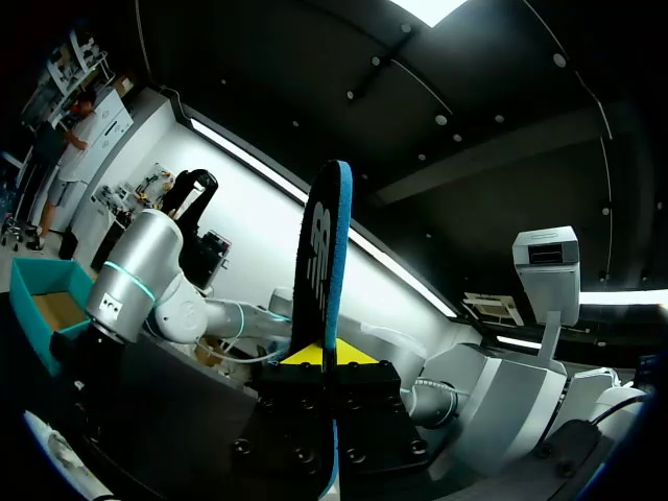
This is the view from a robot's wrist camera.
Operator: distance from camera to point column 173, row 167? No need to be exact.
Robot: It's 256 cm away.
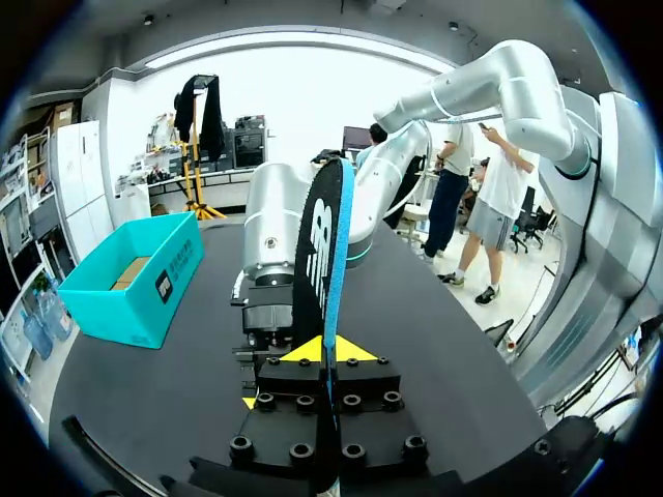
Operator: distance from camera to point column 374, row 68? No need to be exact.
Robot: It's 220 cm away.
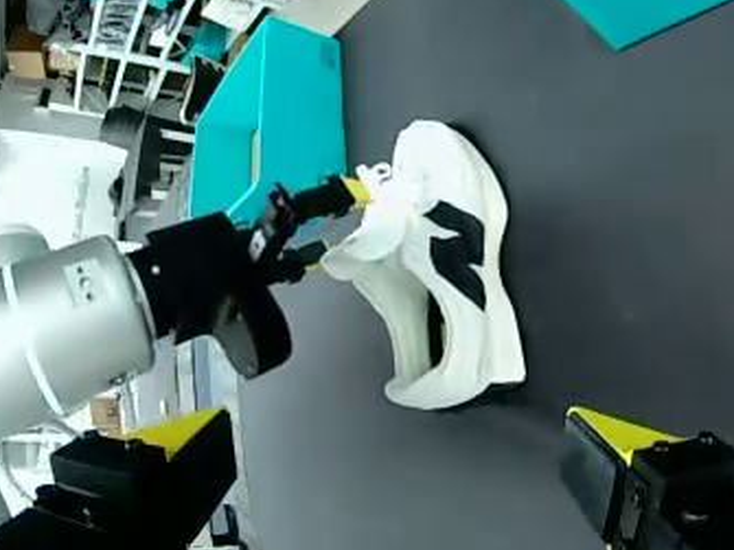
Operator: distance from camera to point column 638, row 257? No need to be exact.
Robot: It's 31 cm away.
